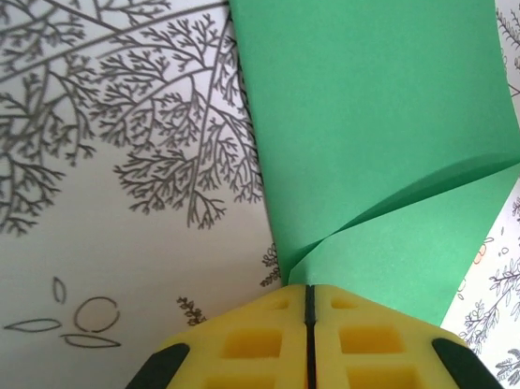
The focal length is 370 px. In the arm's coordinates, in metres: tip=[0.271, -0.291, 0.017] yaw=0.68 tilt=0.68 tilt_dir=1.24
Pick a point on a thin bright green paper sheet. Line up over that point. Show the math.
Thin bright green paper sheet: at (381, 108)
Going straight down, the gripper lands at: (304, 297)
Gap right in the image ≈ 0.025 m
Gap up in the image ≈ 0.049 m
Image right, in the arm's axes = (cos(yaw), sin(yaw)) = (cos(0.68), sin(0.68)) = (0.778, 0.629)
Image up, in the arm's axes = (-sin(yaw), cos(yaw)) = (-0.629, 0.778)
Move = gap right × image right + gap up × image up = 0.025 × (0.778, 0.629) + 0.049 × (-0.629, 0.778) = (-0.011, 0.054) m
Goal = tip + move = (0.271, -0.291) + (-0.011, 0.054) = (0.260, -0.237) m
Length of the move = √((-0.011)² + 0.054²) = 0.055 m
Lined up already (within 0.02 m)? 0.055 ≥ 0.02, so no
